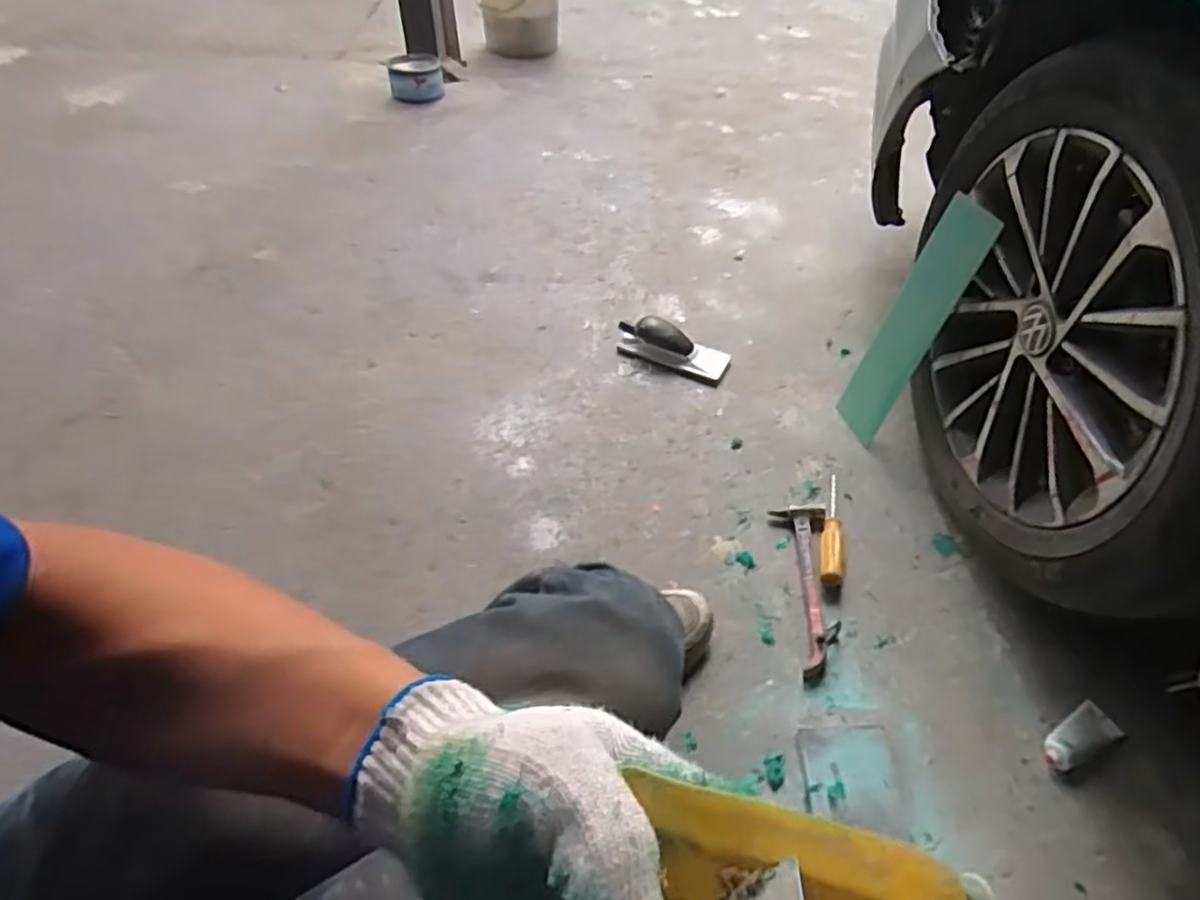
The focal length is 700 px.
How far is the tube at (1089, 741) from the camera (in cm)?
77.4
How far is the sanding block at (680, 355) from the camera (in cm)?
123.8
